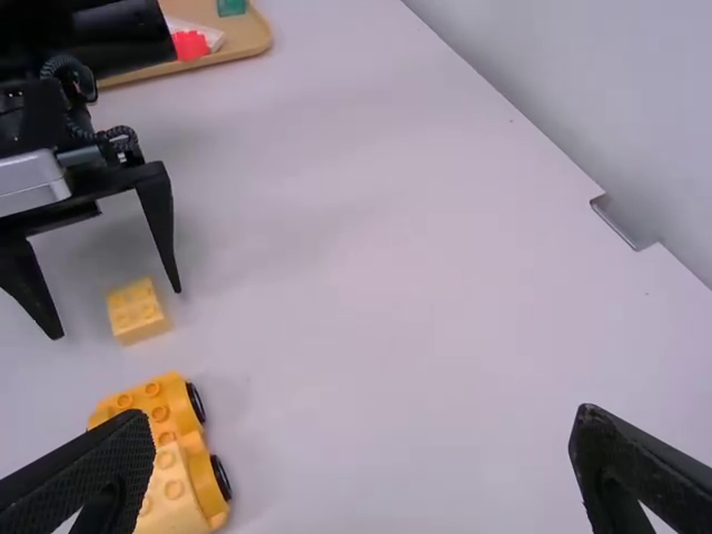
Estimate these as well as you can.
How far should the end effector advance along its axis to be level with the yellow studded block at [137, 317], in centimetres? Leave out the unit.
17.6
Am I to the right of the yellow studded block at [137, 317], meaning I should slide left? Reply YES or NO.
YES
